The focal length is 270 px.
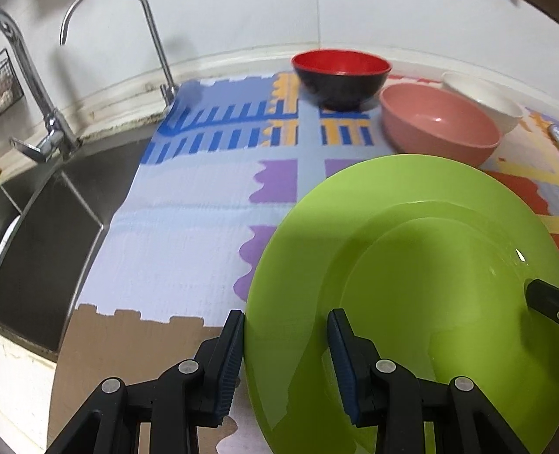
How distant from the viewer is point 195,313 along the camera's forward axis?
0.161 m

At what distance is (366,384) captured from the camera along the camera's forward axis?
6.8 centimetres

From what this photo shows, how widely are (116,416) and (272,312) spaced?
78 mm

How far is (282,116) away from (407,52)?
0.260m

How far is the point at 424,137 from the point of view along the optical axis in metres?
0.184

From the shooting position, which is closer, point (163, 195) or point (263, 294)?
point (263, 294)

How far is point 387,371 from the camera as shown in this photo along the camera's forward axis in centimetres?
6.9

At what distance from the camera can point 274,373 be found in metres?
0.096

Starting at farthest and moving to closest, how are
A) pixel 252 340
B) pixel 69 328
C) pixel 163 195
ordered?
pixel 163 195 > pixel 69 328 > pixel 252 340

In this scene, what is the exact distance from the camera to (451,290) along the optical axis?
4.92 inches

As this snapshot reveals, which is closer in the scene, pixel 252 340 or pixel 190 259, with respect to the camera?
pixel 252 340

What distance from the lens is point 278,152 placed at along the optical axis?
0.847 feet

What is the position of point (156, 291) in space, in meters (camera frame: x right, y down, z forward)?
(-0.089, 0.045, 0.175)

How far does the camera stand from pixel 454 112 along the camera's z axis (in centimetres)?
23.4

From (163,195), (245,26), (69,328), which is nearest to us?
(69,328)

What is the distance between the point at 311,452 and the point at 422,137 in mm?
219

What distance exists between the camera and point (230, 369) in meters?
0.082

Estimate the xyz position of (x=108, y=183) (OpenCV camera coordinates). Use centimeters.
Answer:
(-22.9, -6.2, 30.3)

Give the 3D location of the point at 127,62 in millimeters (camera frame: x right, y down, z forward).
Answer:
(-273, -304, 359)

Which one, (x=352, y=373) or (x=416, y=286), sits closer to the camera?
(x=352, y=373)

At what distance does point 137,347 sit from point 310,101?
331 mm

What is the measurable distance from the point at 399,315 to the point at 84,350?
218 millimetres

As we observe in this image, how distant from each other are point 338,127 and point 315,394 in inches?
10.40
